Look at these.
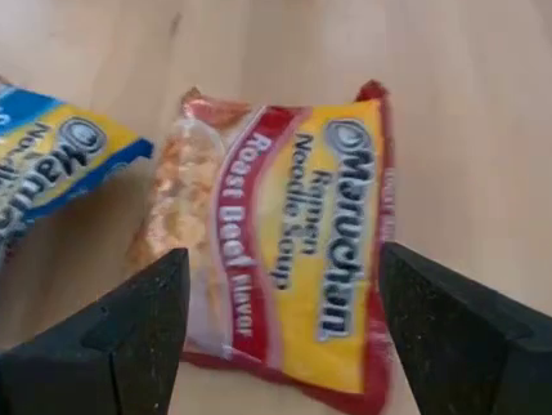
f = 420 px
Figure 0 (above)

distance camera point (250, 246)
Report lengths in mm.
168 mm.
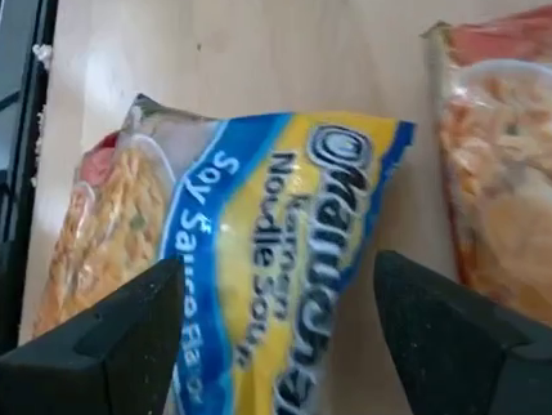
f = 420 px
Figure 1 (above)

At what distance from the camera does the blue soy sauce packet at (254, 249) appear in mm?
117 mm.
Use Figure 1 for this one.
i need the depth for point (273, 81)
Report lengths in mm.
210 mm.
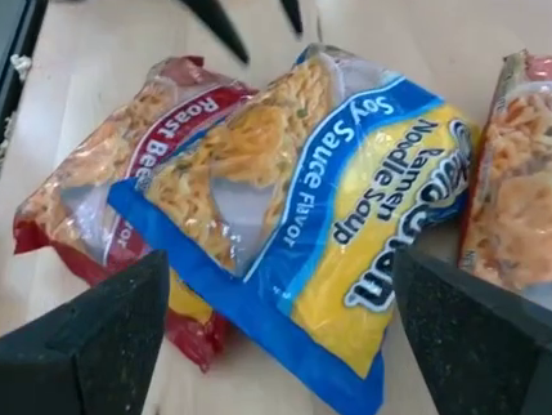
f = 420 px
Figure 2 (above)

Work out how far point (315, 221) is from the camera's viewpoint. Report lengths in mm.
150 mm.
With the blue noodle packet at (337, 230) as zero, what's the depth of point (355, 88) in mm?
28 mm.
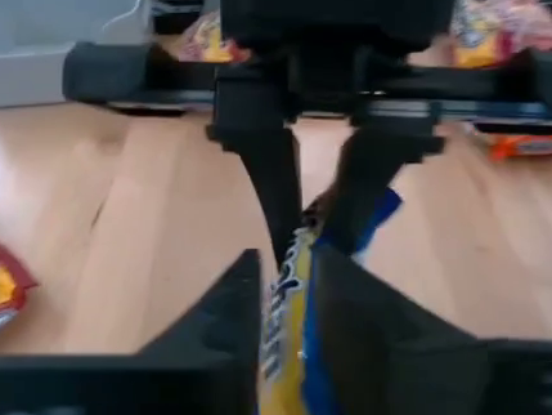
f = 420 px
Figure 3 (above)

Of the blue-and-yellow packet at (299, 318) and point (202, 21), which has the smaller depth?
The blue-and-yellow packet at (299, 318).
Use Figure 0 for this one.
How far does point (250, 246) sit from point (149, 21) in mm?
200 mm.
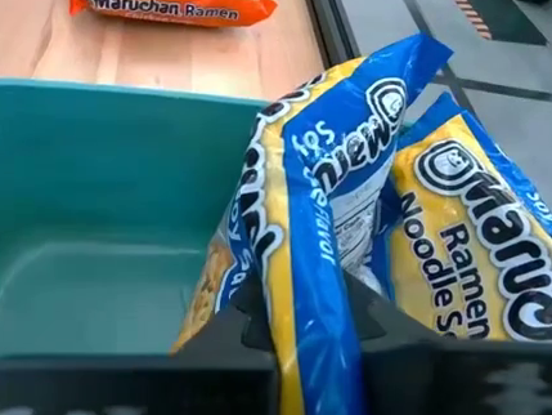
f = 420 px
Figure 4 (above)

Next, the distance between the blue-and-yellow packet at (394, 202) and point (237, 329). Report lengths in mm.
98 mm.
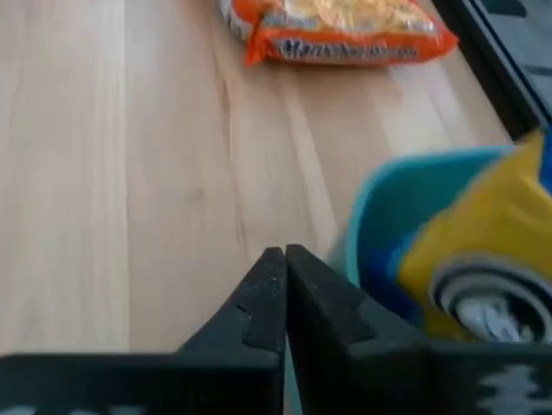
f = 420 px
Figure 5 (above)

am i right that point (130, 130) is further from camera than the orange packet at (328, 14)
No.
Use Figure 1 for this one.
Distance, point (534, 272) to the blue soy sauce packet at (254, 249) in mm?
71 mm.
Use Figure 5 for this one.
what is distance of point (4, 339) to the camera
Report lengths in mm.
125 mm.
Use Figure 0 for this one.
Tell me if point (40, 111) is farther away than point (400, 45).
No.
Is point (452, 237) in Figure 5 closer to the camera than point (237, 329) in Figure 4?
No.
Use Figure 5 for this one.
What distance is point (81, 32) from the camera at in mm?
198 mm.
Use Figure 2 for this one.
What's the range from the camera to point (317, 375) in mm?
131 mm.
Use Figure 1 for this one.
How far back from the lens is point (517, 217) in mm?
116 mm.
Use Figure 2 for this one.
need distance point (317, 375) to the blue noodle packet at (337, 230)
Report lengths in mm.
48 mm.
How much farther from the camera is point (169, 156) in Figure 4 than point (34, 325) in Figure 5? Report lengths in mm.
29 mm.
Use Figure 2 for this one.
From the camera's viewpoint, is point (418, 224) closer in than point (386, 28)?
Yes.
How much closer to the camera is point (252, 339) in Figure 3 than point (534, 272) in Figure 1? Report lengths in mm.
33 mm.
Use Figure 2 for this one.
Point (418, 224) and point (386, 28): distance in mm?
155 mm.
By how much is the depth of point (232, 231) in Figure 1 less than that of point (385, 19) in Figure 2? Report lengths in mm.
138 mm.
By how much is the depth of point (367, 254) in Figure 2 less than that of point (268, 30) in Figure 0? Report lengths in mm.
132 mm.
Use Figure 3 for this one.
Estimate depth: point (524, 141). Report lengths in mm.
317 mm.
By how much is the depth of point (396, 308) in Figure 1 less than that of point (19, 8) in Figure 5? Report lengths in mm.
98 mm.
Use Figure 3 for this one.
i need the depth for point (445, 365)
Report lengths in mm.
51 mm.
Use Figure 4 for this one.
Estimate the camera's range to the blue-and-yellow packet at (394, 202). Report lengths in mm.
149 mm.
